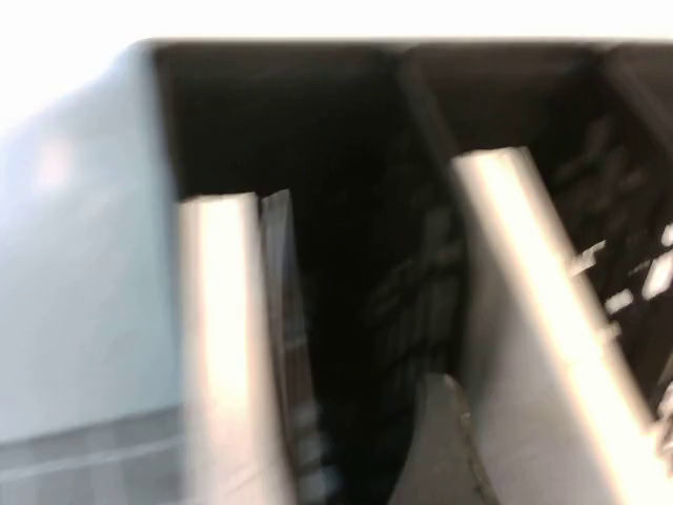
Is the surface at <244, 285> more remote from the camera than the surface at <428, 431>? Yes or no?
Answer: Yes.
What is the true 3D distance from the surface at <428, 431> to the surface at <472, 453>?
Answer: The distance is about 0.7 cm.
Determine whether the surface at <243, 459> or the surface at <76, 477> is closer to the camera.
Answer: It looks like the surface at <243, 459> is nearer.
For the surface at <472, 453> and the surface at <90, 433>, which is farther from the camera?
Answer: I'd go with the surface at <90, 433>.
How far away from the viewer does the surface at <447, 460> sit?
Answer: 8.1 cm from the camera.
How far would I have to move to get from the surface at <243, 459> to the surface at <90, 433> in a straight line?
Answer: It's about 31.1 cm.
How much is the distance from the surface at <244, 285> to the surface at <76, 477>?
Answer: That's roughly 29.9 cm.
